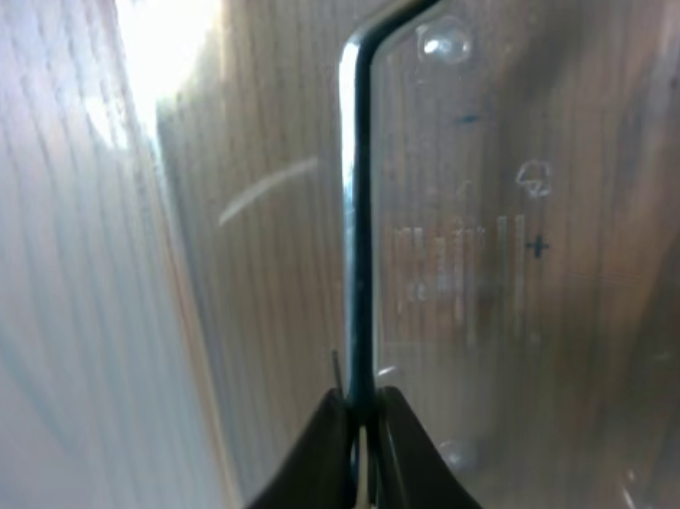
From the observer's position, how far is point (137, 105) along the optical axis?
128mm

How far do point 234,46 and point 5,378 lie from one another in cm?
14.4

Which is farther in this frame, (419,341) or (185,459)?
(185,459)

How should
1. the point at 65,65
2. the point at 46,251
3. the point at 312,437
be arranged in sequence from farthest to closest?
1. the point at 46,251
2. the point at 65,65
3. the point at 312,437

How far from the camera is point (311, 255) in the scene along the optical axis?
134 mm

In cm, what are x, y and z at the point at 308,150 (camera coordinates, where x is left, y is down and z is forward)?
(0.8, -2.7, 12.3)

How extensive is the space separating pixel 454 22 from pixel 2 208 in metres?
0.142

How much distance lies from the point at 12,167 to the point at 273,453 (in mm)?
121

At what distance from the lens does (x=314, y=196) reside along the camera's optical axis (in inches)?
5.02

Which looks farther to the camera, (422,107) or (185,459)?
(185,459)

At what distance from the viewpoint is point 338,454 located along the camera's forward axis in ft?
0.244

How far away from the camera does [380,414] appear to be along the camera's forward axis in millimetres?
84

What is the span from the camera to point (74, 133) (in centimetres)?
13.4

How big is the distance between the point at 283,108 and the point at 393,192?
0.117ft

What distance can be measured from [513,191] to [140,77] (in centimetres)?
10.2

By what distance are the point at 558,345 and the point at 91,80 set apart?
14.7cm

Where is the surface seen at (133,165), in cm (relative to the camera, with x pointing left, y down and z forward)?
(5.8, -2.5, 13.4)

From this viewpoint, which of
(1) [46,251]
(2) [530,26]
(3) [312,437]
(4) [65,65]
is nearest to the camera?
(3) [312,437]

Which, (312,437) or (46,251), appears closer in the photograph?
(312,437)

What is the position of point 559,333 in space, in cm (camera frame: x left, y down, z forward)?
(-6.1, 2.2, 12.8)

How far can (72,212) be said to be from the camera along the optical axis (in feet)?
0.469

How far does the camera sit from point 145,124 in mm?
129

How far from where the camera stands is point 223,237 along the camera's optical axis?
13.7 centimetres
